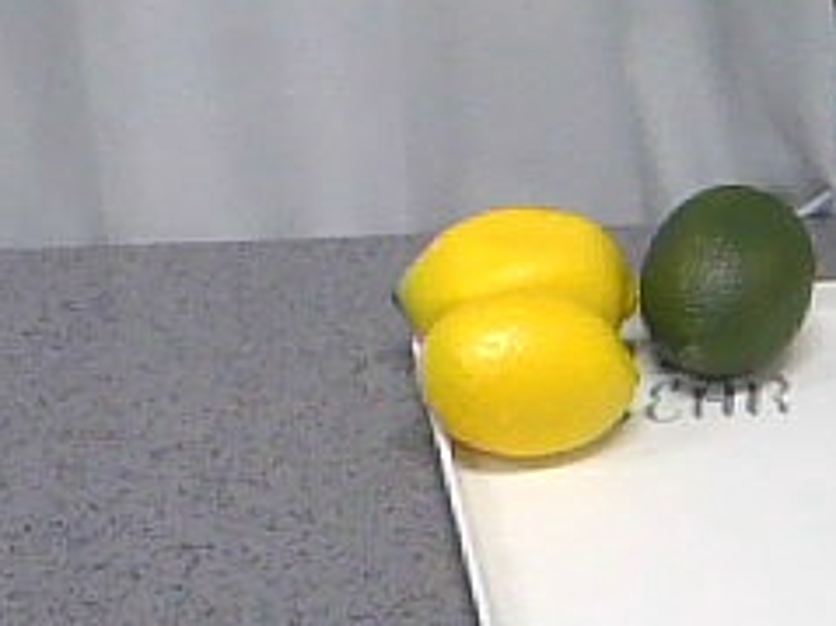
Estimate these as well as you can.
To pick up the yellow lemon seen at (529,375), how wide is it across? 7.5 cm
